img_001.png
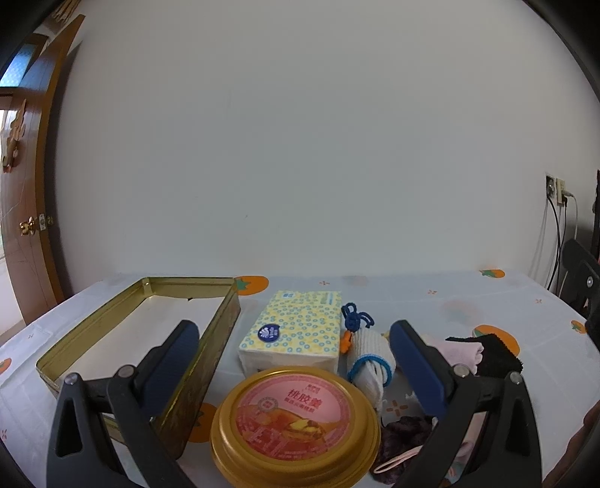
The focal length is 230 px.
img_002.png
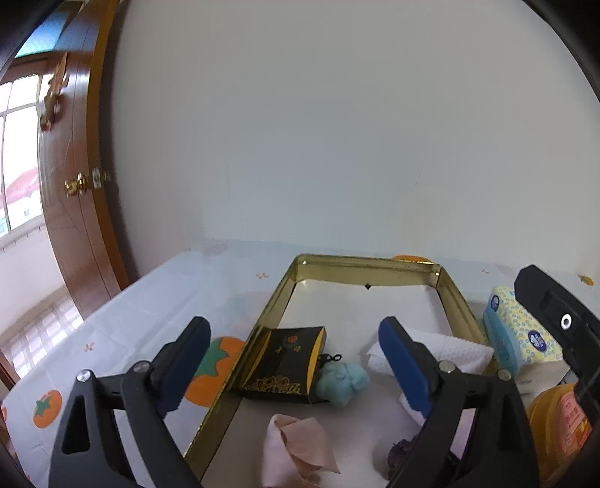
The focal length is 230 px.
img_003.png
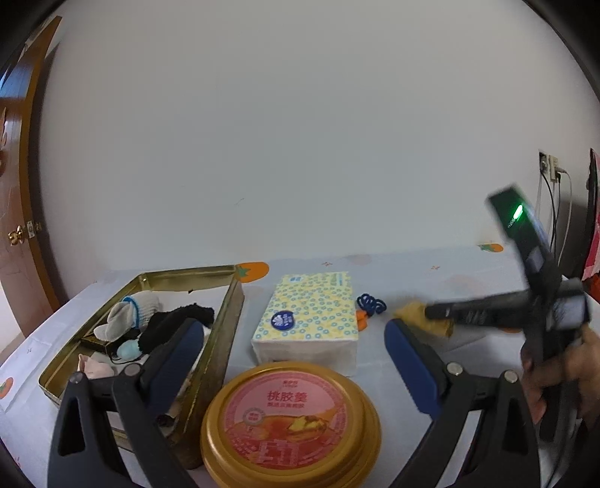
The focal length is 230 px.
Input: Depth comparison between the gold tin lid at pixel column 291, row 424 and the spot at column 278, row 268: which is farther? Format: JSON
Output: {"value": "spot at column 278, row 268"}
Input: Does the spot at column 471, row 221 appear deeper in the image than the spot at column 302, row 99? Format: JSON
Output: {"value": true}
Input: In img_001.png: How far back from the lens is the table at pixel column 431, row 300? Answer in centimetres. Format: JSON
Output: {"value_cm": 33.7}
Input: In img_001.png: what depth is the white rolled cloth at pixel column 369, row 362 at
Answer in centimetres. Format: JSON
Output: {"value_cm": 17.2}
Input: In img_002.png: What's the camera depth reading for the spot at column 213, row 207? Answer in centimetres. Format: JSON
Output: {"value_cm": 47.8}
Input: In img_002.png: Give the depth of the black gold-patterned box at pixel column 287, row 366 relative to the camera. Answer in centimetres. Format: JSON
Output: {"value_cm": 15.5}
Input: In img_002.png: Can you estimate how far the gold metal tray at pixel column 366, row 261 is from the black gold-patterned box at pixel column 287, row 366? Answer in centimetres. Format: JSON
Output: {"value_cm": 17.5}
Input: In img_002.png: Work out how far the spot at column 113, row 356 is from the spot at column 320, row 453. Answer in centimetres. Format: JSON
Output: {"value_cm": 23.5}
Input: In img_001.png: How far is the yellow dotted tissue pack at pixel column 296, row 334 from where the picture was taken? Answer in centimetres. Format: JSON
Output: {"value_cm": 20.1}
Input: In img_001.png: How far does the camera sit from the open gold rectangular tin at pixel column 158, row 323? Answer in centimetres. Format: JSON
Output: {"value_cm": 28.4}
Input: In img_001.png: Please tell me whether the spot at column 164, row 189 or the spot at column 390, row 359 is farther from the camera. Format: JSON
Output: {"value": "spot at column 164, row 189"}
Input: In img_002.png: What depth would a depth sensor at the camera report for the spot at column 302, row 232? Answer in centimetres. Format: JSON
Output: {"value_cm": 44.2}
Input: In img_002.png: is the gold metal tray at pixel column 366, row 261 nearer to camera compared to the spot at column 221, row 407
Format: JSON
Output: {"value": false}
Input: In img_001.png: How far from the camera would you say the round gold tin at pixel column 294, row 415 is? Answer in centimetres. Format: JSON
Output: {"value_cm": 11.6}
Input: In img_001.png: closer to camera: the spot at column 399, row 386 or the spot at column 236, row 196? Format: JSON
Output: {"value": "spot at column 399, row 386"}
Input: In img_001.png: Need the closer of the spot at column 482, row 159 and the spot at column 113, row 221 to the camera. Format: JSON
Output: {"value": "spot at column 482, row 159"}
